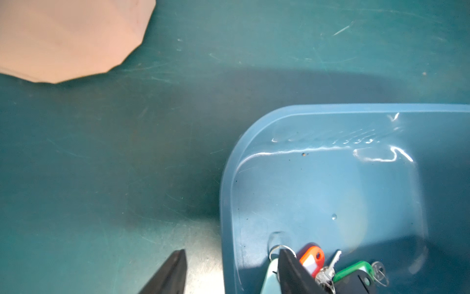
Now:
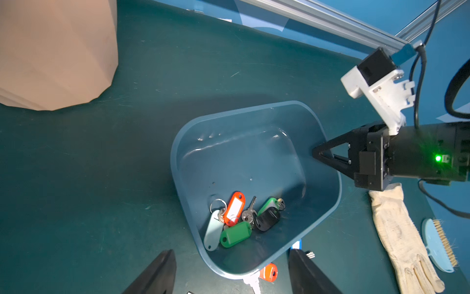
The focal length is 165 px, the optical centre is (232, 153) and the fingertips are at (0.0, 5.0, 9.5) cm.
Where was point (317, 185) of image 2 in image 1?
[450, 248]
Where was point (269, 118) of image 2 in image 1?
[389, 128]
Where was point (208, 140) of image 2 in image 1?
[285, 143]
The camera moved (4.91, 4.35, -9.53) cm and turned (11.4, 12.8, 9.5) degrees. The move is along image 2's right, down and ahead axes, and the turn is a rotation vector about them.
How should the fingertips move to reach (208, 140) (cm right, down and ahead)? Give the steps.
Same point in image 1: (285, 143)
Lens distortion: small
With the camera's turn undone = (285, 143) rotated by (-11.4, -12.8, -9.5) degrees = (247, 170)
Parallax in x = 247 - 208 = 39 px
Pixels from centre = 247 - 232 = 15 px
Depth = (focal length · move right - pixels from centre · move ahead) / parallax = (165 · 4.91 - 15 · (-9.53)) / 39 = (810.15 - (-142.95)) / 39 = 953.1 / 39 = 24.4 cm
Right of the camera = (x - centre x) · depth / focal length = (208 - 232) · 24.4 / 165 = -3.5 cm
Down from the camera = (y - centre y) · depth / focal length = (140 - 153) · 24.4 / 165 = -1.9 cm
From the fingertips = (right, down, depth) - fingertips = (-3.5, -1.9, 24.4) - (0.0, 5.0, 9.5) = (-3.5, -6.9, 14.9) cm
If I closed now, would that point be between the fingertips? no
